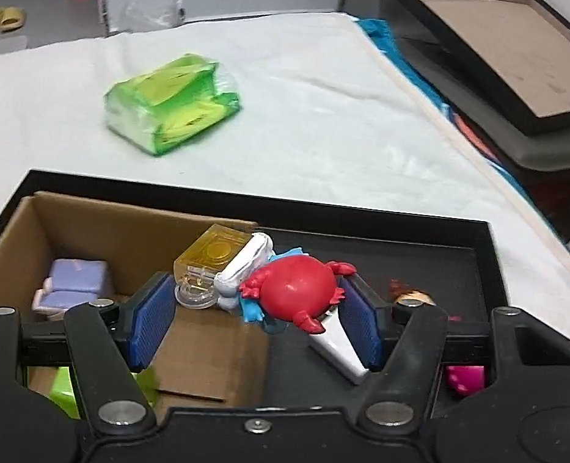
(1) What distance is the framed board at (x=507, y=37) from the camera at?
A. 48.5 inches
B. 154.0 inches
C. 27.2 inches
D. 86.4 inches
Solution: C. 27.2 inches
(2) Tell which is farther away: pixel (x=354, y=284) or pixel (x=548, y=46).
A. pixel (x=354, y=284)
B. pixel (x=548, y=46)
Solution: B. pixel (x=548, y=46)
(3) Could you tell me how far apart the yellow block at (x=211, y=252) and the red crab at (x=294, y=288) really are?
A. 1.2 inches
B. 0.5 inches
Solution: A. 1.2 inches
